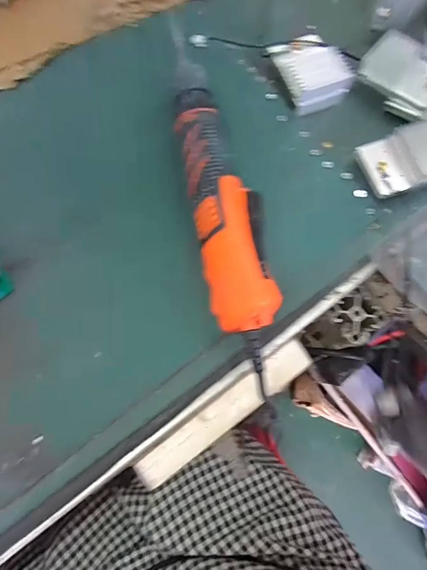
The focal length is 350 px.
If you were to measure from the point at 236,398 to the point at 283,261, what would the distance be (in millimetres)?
125

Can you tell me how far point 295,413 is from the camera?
3.299 ft

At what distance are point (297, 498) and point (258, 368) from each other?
0.24 metres

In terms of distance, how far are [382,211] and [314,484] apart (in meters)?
0.90

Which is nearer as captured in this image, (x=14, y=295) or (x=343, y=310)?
(x=14, y=295)

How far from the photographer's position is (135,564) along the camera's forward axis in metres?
0.41

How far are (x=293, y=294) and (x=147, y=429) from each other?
0.15 meters

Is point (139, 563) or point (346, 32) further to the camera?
point (139, 563)

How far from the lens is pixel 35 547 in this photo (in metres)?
0.46

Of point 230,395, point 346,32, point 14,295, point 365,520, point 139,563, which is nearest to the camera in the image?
point 14,295

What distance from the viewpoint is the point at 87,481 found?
252mm

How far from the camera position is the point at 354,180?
1.004 ft

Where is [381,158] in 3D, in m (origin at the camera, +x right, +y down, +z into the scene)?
(0.140, -0.106, 0.294)

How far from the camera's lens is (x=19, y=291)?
277mm

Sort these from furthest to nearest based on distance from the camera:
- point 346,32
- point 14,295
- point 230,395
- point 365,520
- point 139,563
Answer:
1. point 365,520
2. point 139,563
3. point 346,32
4. point 230,395
5. point 14,295

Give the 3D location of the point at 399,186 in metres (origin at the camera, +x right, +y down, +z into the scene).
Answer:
(0.152, -0.080, 0.288)

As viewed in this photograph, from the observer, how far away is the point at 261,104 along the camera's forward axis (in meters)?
0.33

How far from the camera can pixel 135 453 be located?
26.1 cm

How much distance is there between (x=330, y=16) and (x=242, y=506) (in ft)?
1.70

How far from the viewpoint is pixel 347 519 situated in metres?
0.92

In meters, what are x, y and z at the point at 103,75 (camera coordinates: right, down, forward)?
(-0.102, -0.194, 0.327)

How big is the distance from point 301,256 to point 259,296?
0.219 ft
